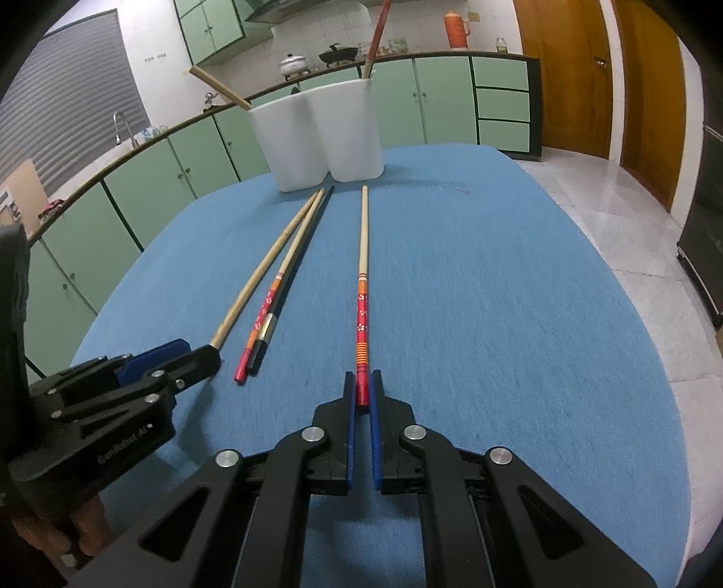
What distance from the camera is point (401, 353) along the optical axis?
5.44 inches

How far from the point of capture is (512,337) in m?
0.129

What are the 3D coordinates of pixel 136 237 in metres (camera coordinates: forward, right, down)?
(1.072, -1.193, -0.374)

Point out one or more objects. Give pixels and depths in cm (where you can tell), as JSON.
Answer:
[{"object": "blue table", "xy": [497, 316], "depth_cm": 13.9}, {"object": "white holder", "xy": [316, 140], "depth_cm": 28.0}, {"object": "lone red-handled chopstick", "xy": [362, 289], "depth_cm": 17.0}, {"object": "bamboo stick", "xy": [219, 87]}, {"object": "red stick", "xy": [377, 38]}]

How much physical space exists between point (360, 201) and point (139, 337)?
25.7cm

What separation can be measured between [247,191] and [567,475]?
48.4 centimetres

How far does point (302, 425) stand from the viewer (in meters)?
0.121

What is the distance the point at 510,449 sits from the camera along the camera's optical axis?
0.304 ft

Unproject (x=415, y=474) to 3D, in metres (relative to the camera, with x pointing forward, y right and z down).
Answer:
(0.065, 0.015, 0.045)

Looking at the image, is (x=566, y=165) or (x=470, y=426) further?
(x=566, y=165)

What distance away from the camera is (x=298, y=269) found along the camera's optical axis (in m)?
0.206

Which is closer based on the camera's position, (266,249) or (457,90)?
(266,249)

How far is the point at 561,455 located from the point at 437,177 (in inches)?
11.21

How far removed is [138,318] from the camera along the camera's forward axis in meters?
0.222

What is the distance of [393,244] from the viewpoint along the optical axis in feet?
0.663

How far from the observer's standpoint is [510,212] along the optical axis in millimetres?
206

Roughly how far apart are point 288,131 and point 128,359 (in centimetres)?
27.8

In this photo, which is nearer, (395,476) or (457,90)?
(395,476)
